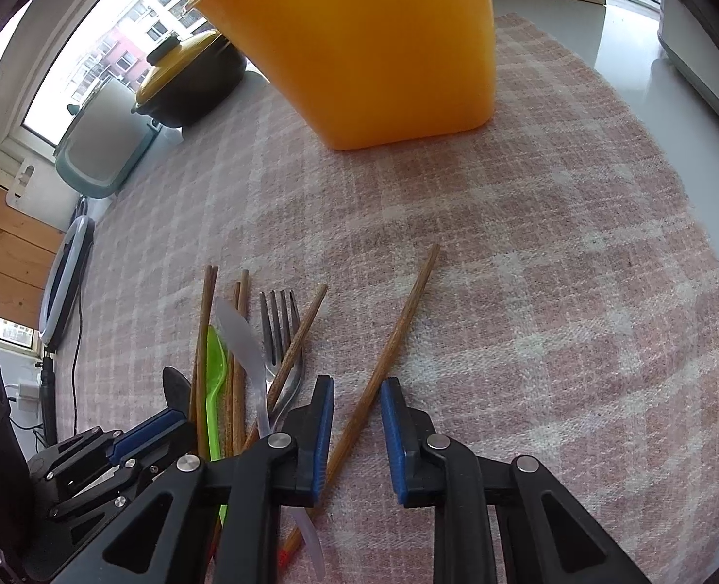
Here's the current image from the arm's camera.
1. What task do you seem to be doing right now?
I seem to be picking up a brown stick, probably a chopstick, from the table.
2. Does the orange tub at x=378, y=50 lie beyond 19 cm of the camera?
no
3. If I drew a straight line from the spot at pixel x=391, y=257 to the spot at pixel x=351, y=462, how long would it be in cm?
10.0 cm
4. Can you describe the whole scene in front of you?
A table covered with a pinkish checked cloth holds several brown sticks that look like chopsticks, along with a metal fork and some spoons. A large yellow-orange container stands at the top of the view, and a dark pot with a yellow lid sits near a window at the upper left. Your black gripper with blue pads reaches in from the bottom.
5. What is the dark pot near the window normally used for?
Cooking food
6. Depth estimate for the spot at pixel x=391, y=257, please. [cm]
14.7 cm
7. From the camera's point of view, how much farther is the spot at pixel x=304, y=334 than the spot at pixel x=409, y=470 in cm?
7.8 cm
